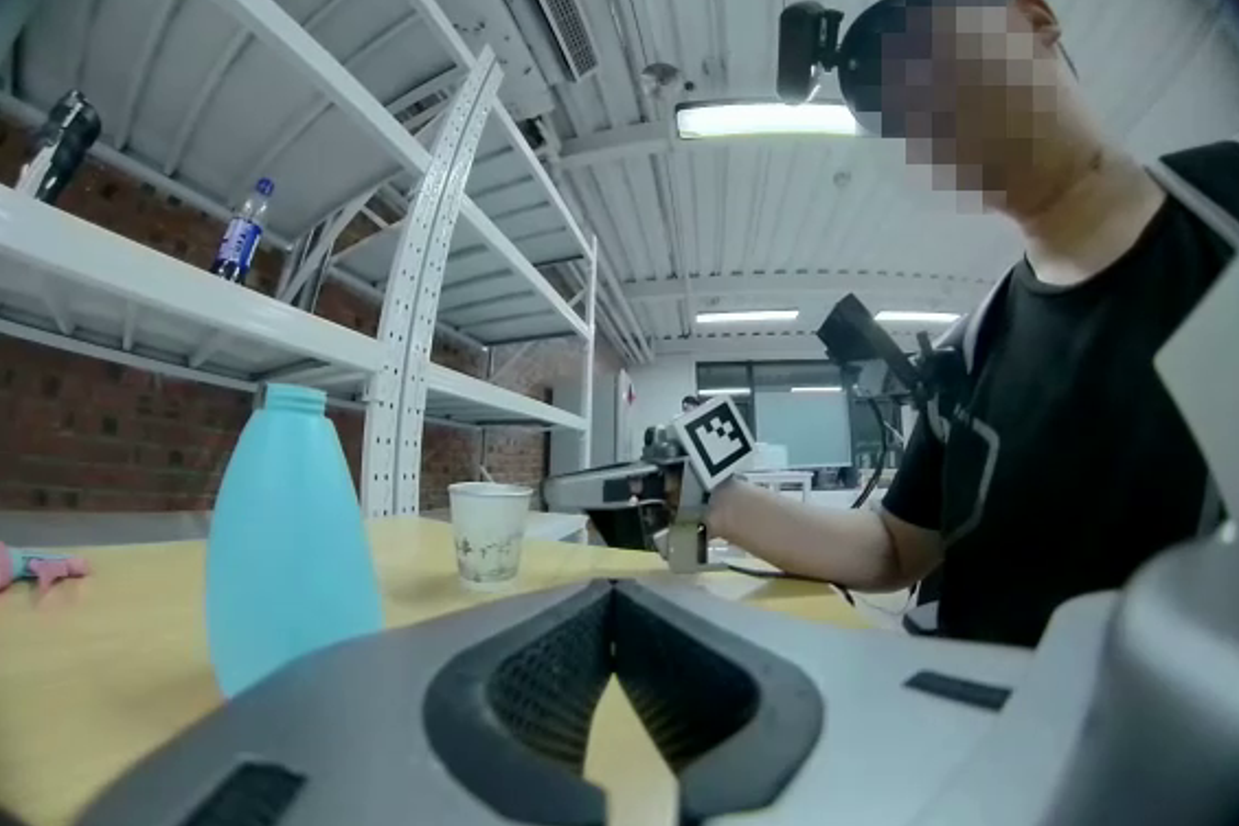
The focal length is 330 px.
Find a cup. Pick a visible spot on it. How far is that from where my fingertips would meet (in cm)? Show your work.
Where the fingertips would meet: at (640, 571), depth ~ 11.0 cm
Cup: at (490, 531), depth ~ 25.3 cm
Ahead = object depth - fingertip depth = 25.3 - 11.0 = 14.3 cm
Right of the fingertips ~ -11.2 cm
Down from the fingertips ~ 3.8 cm
Distance = sqrt(ahead**2 + right**2 + down**2) = sqrt(14.3**2 + (-11.2)**2 + 3.8**2) = 18.6 cm
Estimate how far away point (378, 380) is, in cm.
46.2
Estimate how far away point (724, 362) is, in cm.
458.0
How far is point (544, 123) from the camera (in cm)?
140.7
